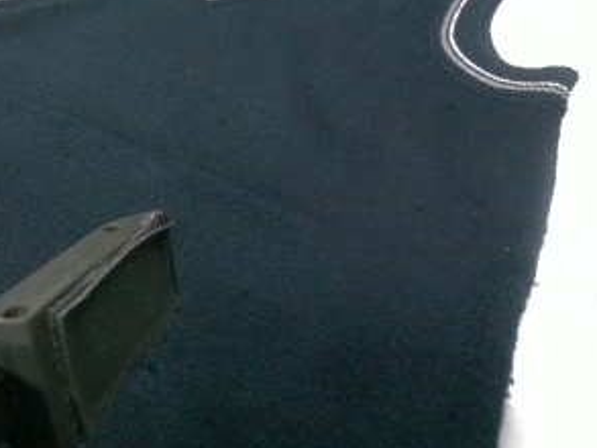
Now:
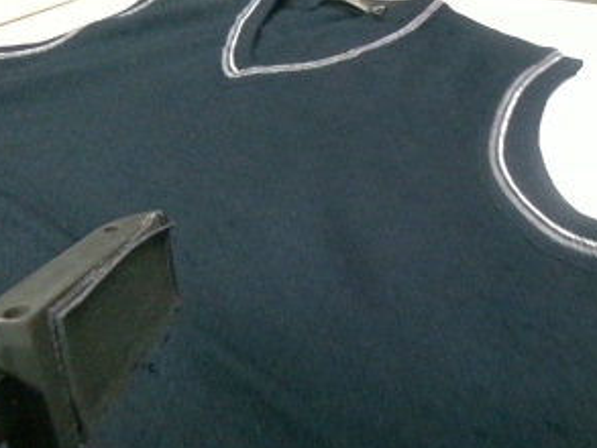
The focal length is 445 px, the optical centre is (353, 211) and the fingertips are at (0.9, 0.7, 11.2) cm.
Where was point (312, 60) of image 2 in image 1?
out of view
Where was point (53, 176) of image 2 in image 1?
[53, 79]
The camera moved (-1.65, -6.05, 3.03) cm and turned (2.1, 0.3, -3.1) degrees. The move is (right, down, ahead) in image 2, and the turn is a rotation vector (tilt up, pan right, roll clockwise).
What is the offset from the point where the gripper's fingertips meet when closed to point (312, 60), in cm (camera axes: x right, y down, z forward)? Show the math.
Match in image 1: out of view, so can't triangulate
Estimated depth: about 33.2 cm
Right of the camera = (x - centre x) * depth / focal length = (312 - 353) * 33.2 / 445 = -3.1 cm
Down from the camera = (y - centre y) * depth / focal length = (60 - 211) * 33.2 / 445 = -11.3 cm
From the fingertips = (right, down, depth) - fingertips = (-3.1, -11.3, 33.2) - (0.9, 0.7, 11.2) = (-4.0, -12.0, 22.0) cm
Between the fingers? no
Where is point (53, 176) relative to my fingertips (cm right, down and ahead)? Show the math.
Match in image 1: (53, 79)
Lens distortion: small
Corrected for the turn = (53, 79) rotated by (-2.1, -0.3, 3.1) degrees = (60, 80)
Parallax in y = 80 - 176 = -96 px
Pixels from centre = 80 - 211 = -131 px
Depth = (focal length * move down - pixels from centre * move ahead) / parallax = (445 * (-6.05) - (-131) * 3.03) / (-96) = (-2692.25 - (-396.93)) / (-96) = -2295.32 / (-96) = 23.9 cm
Right of the camera: about -16.3 cm
Down from the camera: about -1.9 cm
From the fingertips = (right, down, depth) - fingertips = (-16.3, -1.9, 23.9) - (0.9, 0.7, 11.2) = (-17.2, -2.6, 12.7) cm
Between the fingers? no
